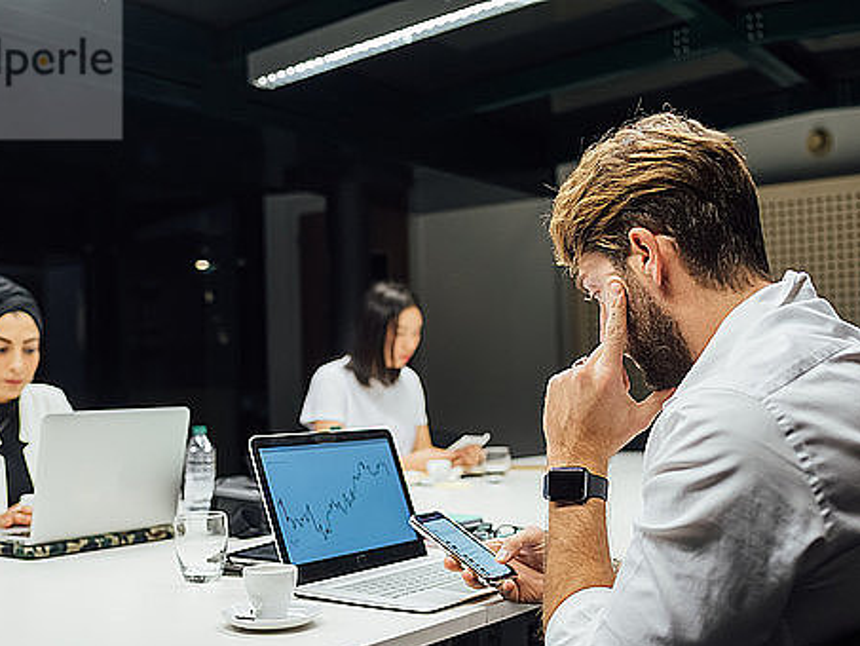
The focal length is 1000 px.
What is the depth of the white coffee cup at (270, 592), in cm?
143.0
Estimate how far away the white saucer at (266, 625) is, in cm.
142.3
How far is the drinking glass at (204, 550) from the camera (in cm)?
174.7
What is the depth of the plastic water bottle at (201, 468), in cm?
279.0
